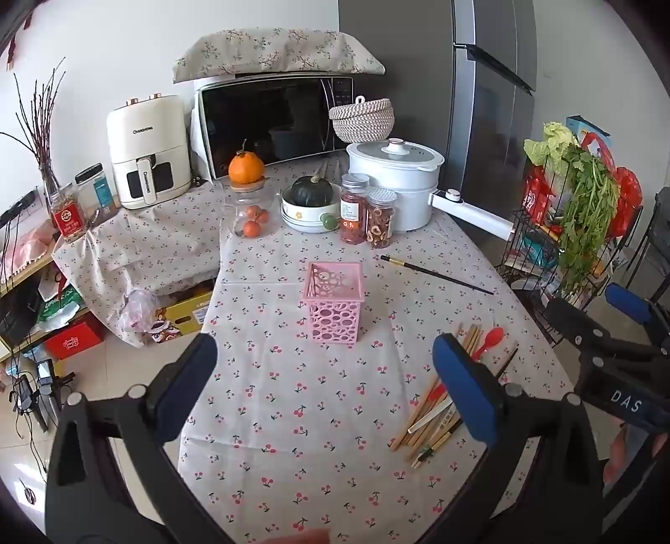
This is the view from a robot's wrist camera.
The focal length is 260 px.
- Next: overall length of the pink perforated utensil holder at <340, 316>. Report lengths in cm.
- About 11.9 centimeters.
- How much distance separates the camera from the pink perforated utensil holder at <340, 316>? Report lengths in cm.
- About 33.5 centimeters.
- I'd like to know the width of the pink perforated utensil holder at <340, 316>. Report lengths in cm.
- Roughly 7.0 centimeters.
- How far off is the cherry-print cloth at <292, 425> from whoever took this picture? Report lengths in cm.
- The cherry-print cloth at <292, 425> sits about 27.1 centimeters away.
